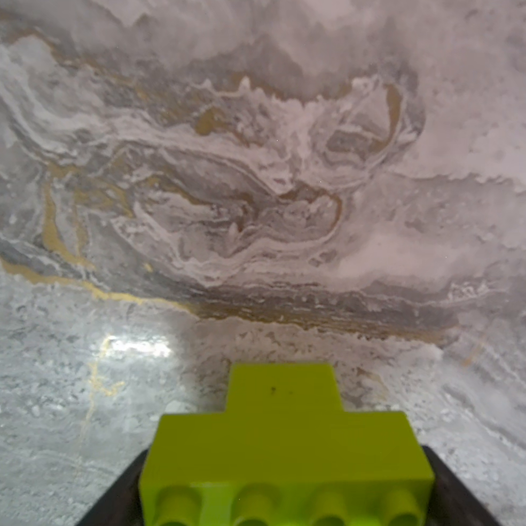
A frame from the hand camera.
Along the tool axis, the square brick seen at 282,389 sits beyond the tool tip by 1.4 cm.
